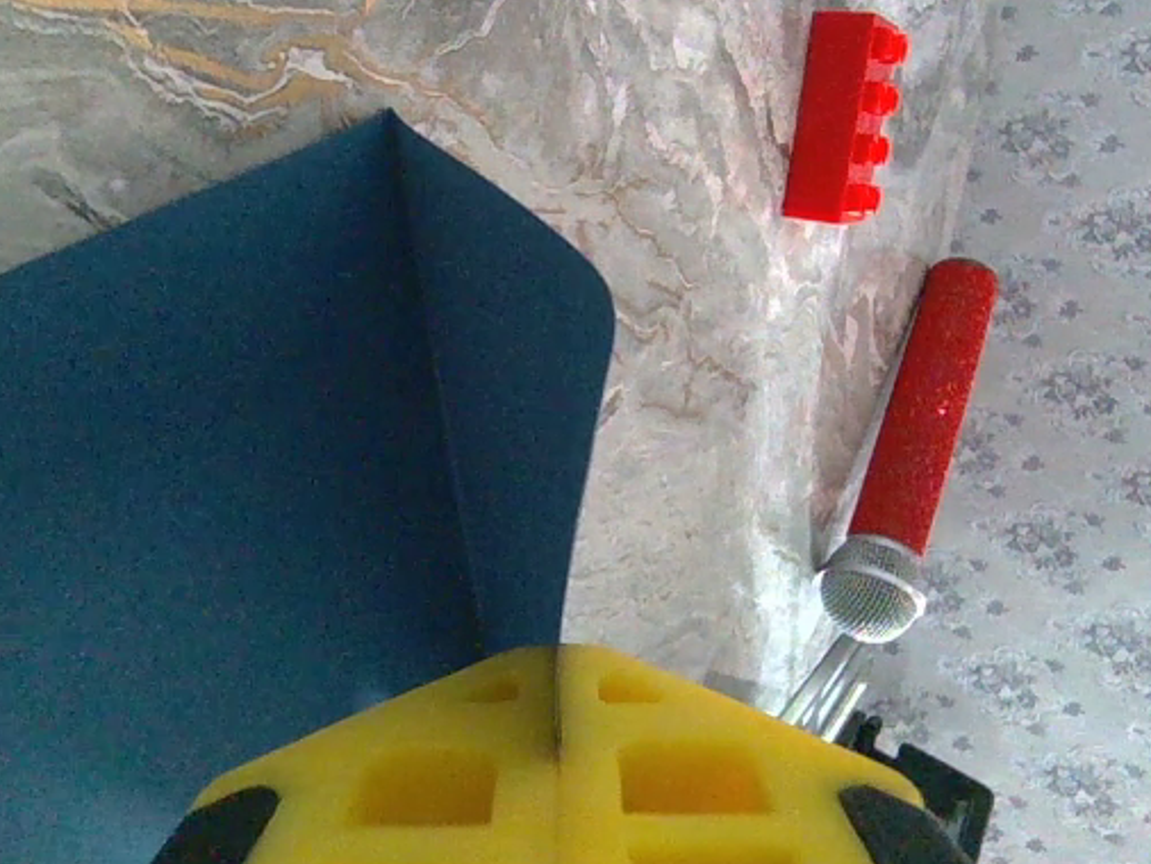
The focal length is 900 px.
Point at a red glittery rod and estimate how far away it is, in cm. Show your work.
Pixel: (911, 458)
Opposite edges: (893, 391), (965, 413)
Size in the image = sqrt((965 - 893)^2 + (413 - 391)^2) = 75 px
Actual size ≈ 3.9 cm
Distance from the camera = focal length * actual size / size in the image = 900 * 3.9 / 75 = 46.8 cm
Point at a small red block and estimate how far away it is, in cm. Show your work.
Pixel: (856, 48)
Opposite edges: (830, 221), (863, 12)
Size in the image = sqrt((863 - 830)^2 + (221 - 12)^2) = 212 px
Actual size ≈ 6.3 cm
Distance from the camera = focal length * actual size / size in the image = 900 * 6.3 / 212 = 26.7 cm
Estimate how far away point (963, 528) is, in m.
0.684
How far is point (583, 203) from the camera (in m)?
0.184
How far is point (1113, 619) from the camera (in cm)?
64.1
